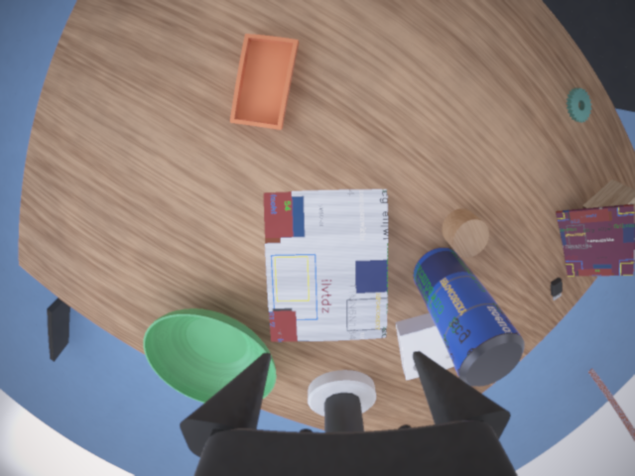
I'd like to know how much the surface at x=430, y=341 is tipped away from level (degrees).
0°
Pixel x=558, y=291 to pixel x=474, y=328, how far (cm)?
24 cm
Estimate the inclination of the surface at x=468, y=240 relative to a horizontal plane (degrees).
0°
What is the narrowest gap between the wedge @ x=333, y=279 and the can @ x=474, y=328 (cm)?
3 cm
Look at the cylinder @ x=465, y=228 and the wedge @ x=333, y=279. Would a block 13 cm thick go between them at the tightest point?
no
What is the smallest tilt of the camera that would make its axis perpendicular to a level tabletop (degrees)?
25°
